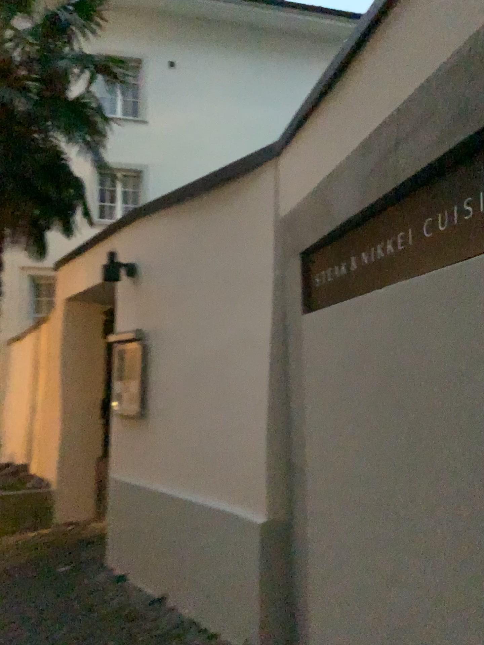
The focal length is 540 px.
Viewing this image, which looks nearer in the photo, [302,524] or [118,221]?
[302,524]

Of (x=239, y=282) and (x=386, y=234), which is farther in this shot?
(x=239, y=282)

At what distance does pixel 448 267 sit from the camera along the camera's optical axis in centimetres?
139

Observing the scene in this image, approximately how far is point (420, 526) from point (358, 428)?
43 cm

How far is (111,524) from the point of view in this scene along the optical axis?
3.77 m

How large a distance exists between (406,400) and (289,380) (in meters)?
1.07

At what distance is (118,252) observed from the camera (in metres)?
4.13

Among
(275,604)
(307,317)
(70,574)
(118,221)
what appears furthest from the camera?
(118,221)

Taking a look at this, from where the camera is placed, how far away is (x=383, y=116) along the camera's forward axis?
1704mm

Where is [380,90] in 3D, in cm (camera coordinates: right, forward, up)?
(45, 173, 72)

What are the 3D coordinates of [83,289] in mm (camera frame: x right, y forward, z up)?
(-1429, 4895, 233)

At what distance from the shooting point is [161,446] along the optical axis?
3367 millimetres

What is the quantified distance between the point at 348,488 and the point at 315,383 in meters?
0.47

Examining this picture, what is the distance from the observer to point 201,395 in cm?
310

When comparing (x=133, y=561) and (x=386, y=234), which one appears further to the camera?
(x=133, y=561)

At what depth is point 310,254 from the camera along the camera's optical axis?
2406mm

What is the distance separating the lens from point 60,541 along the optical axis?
441 cm

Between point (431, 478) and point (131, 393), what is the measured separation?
255 centimetres

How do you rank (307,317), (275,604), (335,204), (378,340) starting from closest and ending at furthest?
(378,340)
(335,204)
(307,317)
(275,604)

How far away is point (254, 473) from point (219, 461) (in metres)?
0.30

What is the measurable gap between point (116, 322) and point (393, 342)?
267cm

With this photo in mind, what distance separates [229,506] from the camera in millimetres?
2779

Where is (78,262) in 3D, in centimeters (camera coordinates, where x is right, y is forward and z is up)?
(-148, 490, 48)
